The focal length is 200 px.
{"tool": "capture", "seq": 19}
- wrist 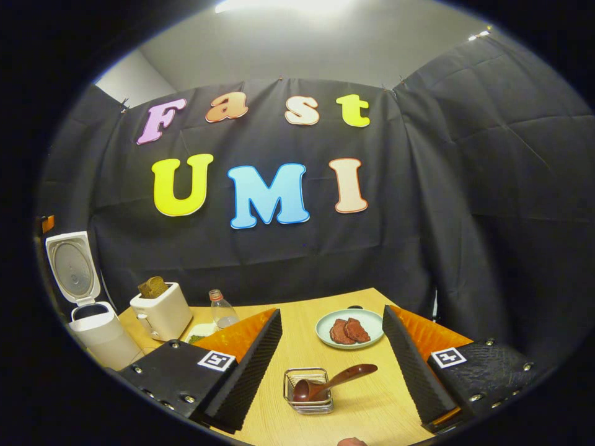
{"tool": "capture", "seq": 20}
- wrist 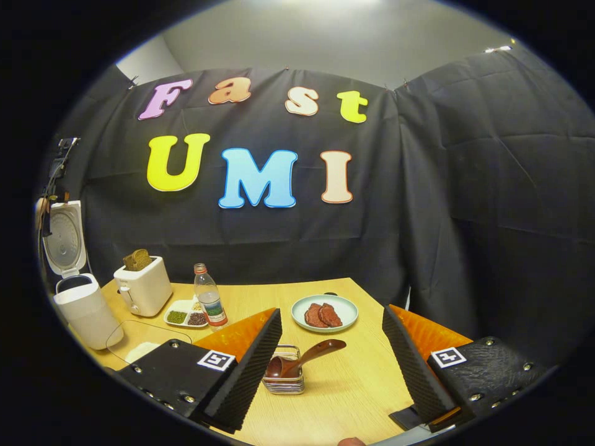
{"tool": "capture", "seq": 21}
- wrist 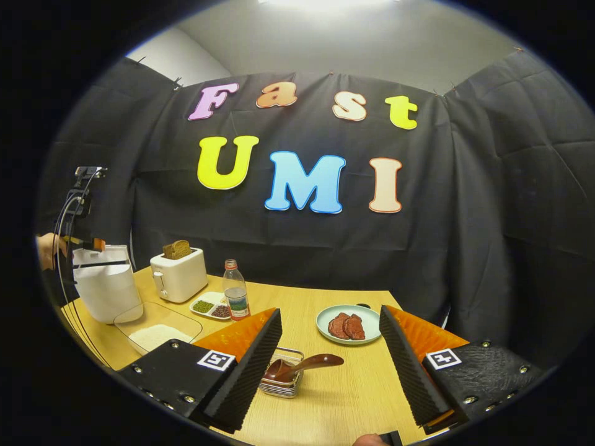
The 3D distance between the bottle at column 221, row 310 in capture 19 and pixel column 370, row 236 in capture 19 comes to 809 mm.
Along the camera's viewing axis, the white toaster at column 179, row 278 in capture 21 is 575 mm out.
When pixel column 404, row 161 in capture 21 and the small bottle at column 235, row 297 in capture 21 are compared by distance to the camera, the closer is the small bottle at column 235, row 297 in capture 21.
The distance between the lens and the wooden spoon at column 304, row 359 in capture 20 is 238 mm.
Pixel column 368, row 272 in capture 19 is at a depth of 965 mm.
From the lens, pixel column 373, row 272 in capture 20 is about 1001 mm away.
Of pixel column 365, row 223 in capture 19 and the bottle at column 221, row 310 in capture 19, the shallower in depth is the bottle at column 221, row 310 in capture 19.
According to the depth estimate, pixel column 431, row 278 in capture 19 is 812 mm from the camera.
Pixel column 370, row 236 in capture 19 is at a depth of 970 mm.
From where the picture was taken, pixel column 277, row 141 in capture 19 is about 953 mm away.
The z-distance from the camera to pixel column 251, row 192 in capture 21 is 983 mm.
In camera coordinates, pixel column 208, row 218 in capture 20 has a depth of 905 mm.
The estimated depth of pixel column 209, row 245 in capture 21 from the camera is 1009 mm.
